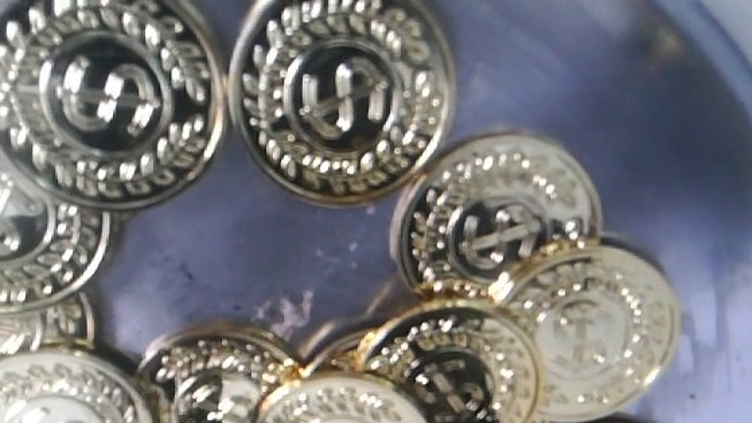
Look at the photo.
Would you mind estimating how wide the gold coin at (599,310) is? about 2.5 cm
Let me know the depth of the gold coin at (599,310). about 11.6 cm
